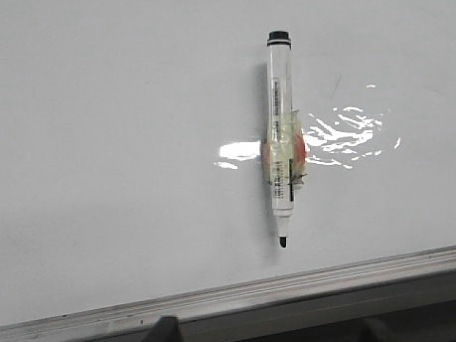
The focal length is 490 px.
For the marker near x=280, y=76, the width is 1.7 centimetres.
Physically, the marker near x=280, y=76 is about 13.5 centimetres in length.
Looking through the camera, the marker near x=280, y=76 is about 30.7 centimetres away.
